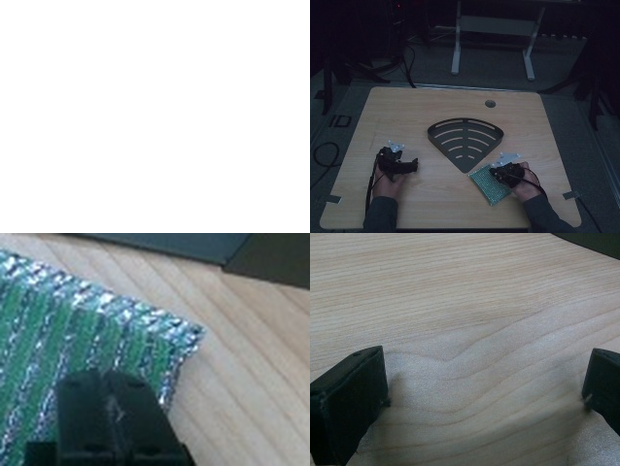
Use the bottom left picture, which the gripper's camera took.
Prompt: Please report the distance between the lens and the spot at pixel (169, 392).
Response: The spot at pixel (169, 392) sits about 130 mm away.

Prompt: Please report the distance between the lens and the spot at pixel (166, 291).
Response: The spot at pixel (166, 291) sits about 151 mm away.

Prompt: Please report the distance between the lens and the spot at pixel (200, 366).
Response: The spot at pixel (200, 366) sits about 145 mm away.

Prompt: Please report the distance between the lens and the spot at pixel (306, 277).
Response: The spot at pixel (306, 277) sits about 160 mm away.

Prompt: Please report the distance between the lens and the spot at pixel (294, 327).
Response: The spot at pixel (294, 327) sits about 159 mm away.

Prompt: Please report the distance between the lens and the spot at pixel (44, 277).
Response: The spot at pixel (44, 277) sits about 126 mm away.

